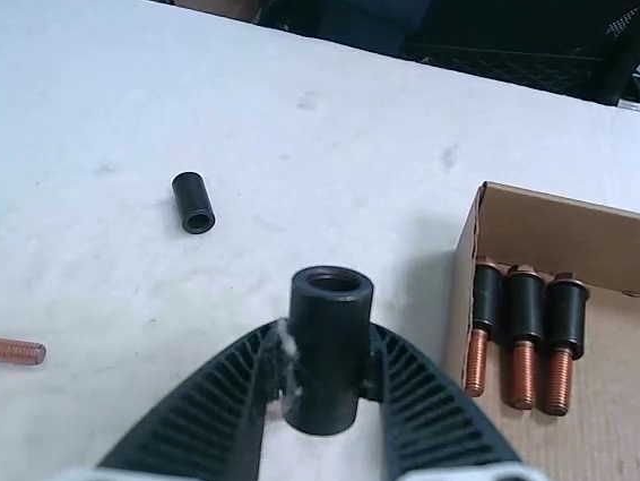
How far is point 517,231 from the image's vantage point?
0.850ft

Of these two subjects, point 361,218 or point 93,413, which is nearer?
point 93,413

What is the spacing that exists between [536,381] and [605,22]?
1.541ft

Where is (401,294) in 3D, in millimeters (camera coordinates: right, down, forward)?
(43, 28, 265)

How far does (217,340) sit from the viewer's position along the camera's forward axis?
239mm

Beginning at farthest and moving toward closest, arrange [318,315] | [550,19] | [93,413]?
1. [550,19]
2. [93,413]
3. [318,315]

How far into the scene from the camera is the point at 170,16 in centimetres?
44.6

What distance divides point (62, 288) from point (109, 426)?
0.079 meters

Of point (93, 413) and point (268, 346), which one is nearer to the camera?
point (268, 346)

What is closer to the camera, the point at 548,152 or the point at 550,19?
the point at 548,152

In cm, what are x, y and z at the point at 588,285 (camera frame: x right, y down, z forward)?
(14.5, 2.4, 27.0)

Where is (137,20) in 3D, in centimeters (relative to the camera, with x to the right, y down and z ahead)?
(-15.1, -18.2, 43.7)

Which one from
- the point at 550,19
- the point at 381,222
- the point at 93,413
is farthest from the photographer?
the point at 550,19

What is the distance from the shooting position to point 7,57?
38.7cm

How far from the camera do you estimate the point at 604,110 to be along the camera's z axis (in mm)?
403

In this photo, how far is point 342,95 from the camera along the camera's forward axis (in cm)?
38.6

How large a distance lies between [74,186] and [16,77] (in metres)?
0.130

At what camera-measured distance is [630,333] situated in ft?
0.827

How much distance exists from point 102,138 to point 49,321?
0.449ft

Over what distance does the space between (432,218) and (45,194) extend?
0.222 m

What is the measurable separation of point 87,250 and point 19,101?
0.494 ft

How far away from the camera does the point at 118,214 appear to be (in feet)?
0.948

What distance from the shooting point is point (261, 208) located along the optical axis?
30.0 centimetres
